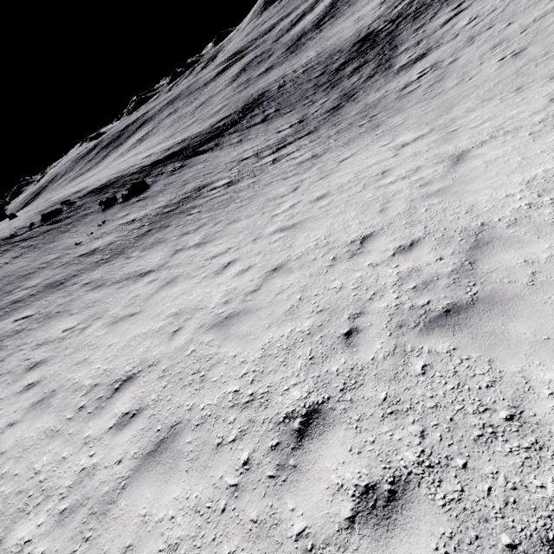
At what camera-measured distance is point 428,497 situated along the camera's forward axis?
2.37 meters

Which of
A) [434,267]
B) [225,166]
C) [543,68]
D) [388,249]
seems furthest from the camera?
[225,166]

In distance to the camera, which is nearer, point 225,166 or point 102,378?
point 102,378

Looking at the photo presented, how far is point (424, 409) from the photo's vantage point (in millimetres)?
2926

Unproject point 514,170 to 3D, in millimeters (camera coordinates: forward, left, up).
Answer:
(5918, -5077, 2265)

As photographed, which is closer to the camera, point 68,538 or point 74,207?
point 68,538

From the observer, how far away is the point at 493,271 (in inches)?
159

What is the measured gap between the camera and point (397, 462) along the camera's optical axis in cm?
265

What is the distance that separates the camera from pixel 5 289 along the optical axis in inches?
575

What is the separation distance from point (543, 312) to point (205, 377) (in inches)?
187

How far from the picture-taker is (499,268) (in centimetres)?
404

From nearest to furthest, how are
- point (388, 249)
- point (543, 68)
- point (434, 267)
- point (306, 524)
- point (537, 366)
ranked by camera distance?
point (306, 524), point (537, 366), point (434, 267), point (388, 249), point (543, 68)

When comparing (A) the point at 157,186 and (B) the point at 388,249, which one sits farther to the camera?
(A) the point at 157,186

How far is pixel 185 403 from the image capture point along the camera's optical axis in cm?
441

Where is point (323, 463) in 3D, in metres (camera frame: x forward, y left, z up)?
(2.90, -0.48, -1.95)

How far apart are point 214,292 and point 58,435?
4.09m

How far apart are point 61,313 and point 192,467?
9.39 meters

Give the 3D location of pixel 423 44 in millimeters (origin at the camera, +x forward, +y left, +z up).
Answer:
(20719, -10974, 17384)

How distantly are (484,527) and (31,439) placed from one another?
698 centimetres

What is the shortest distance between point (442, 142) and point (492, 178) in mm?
3831

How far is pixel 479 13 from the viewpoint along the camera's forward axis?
18.8 metres

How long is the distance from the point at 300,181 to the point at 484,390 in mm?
11595

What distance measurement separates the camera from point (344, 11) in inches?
1768
